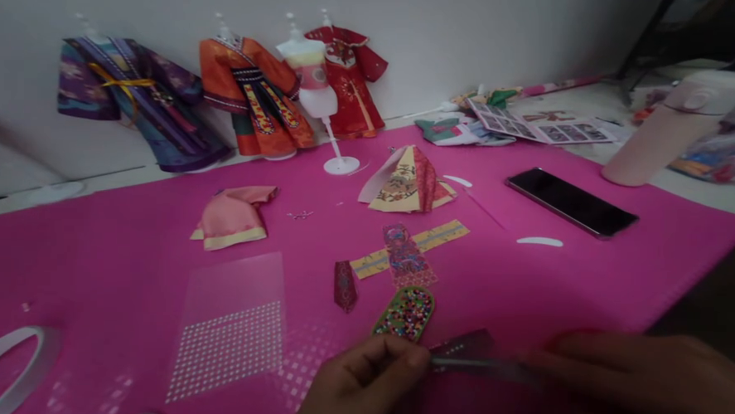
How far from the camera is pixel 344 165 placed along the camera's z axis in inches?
18.11

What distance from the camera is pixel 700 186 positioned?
335 millimetres

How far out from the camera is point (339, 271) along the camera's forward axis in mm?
303

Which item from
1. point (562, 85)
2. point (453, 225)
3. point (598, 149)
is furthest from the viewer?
point (562, 85)

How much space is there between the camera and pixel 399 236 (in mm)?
328

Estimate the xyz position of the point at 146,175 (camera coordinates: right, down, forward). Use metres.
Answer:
(-0.380, -0.075, 0.507)

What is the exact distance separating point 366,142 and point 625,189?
45.9 cm

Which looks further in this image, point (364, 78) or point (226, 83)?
point (364, 78)

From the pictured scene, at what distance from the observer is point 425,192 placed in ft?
1.20

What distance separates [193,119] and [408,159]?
1.168ft

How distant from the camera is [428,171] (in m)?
0.39

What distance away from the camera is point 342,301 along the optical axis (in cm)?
27.6

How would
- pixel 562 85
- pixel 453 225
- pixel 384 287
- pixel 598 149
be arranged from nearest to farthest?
pixel 384 287
pixel 453 225
pixel 598 149
pixel 562 85

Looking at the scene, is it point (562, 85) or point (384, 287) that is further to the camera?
point (562, 85)

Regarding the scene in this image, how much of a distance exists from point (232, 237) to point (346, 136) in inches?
12.85

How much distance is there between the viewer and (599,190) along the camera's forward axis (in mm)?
342

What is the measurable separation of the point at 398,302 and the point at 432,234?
0.11 metres

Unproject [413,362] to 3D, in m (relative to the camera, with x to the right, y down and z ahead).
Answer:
(0.032, 0.133, 0.177)

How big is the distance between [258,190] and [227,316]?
0.690ft

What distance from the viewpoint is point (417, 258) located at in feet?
0.98

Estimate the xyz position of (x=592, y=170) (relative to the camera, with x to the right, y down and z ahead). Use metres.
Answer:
(0.391, -0.082, 0.392)

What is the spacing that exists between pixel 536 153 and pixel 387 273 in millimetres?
404

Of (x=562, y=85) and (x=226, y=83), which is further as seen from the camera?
(x=562, y=85)
